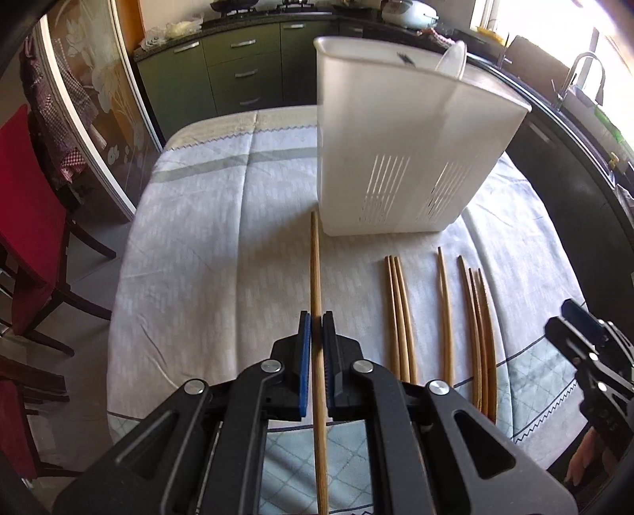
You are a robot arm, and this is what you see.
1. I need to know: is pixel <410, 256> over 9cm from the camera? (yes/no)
Yes
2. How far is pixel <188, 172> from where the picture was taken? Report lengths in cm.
~26.8cm
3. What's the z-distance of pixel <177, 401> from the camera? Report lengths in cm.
~5.6cm
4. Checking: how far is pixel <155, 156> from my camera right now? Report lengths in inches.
~44.9in
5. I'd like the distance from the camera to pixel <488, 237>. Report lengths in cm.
~22.8cm
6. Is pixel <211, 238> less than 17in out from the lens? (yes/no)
Yes
